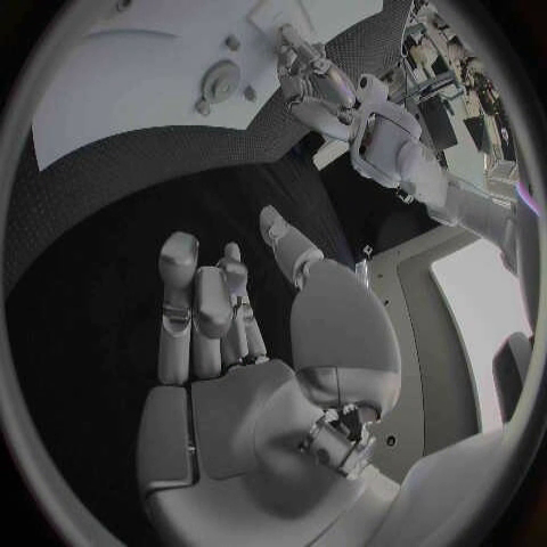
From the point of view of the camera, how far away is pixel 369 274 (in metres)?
2.336

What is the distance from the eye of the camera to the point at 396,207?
201.6cm

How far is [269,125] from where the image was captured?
36.0 centimetres

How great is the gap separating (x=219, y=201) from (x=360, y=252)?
9.035ft

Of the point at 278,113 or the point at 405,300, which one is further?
the point at 405,300

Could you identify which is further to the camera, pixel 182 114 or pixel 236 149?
pixel 236 149

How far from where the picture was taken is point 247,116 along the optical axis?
0.881ft

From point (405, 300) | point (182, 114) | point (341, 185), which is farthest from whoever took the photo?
point (341, 185)

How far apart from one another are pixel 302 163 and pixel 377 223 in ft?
5.439

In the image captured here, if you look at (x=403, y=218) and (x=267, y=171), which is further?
(x=403, y=218)

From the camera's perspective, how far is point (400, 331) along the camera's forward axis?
1.385 metres

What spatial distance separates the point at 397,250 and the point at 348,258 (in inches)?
36.82

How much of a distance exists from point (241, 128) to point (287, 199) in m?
1.132

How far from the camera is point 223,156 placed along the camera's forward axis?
1.194 ft

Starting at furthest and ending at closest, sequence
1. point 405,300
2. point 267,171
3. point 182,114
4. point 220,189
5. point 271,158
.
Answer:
1. point 405,300
2. point 267,171
3. point 220,189
4. point 271,158
5. point 182,114

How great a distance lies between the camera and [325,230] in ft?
6.599

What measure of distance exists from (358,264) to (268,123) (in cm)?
282.1

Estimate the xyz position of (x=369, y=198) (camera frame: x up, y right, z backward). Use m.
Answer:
(1.009, 1.720, -2.176)

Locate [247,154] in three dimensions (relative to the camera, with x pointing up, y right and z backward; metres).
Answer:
(0.313, -0.070, -0.447)

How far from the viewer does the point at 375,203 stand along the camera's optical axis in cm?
216.0

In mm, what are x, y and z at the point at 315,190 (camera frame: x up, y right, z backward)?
(899, 631, -1939)

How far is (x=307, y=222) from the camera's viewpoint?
1611 millimetres

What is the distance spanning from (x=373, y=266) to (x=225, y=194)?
8.708 feet
